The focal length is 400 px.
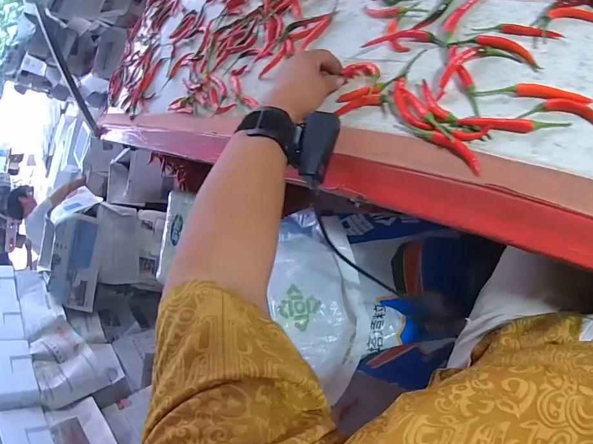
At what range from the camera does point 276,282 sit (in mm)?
487

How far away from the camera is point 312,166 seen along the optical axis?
369mm

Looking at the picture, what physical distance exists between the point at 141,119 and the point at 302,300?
2.123ft

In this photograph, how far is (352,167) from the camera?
1.417ft

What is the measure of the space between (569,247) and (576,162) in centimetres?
8.5

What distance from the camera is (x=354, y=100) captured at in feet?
1.473

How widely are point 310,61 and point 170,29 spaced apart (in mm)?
692

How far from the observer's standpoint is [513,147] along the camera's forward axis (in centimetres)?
32.5

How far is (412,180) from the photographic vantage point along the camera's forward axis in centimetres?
37.6

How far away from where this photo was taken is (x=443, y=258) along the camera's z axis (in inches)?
30.08

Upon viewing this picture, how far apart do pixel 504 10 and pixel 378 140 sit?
21.3 cm

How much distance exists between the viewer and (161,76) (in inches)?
32.82

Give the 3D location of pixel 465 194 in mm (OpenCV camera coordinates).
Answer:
(151, -27, 336)

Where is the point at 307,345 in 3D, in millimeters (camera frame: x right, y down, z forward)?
(9, 150, 474)

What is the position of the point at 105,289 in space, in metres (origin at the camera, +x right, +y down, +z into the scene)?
(-1.015, 0.292, 1.869)

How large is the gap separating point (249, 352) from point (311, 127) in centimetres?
22.2

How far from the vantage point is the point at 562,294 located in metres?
0.365
